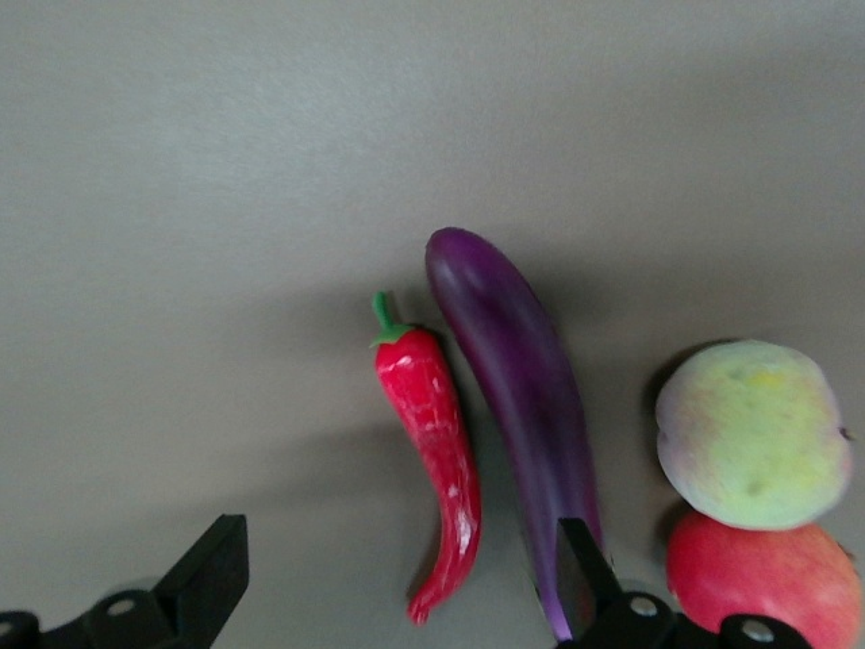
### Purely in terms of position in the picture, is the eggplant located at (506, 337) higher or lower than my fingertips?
Higher.

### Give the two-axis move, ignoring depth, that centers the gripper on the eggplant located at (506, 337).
Right by 3.8 centimeters, up by 5.5 centimeters.

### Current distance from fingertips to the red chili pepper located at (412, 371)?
7.9 centimeters.

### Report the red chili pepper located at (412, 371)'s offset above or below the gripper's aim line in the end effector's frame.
Up by 3.9 centimeters.

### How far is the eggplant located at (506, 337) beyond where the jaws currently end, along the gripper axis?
5.3 centimeters.

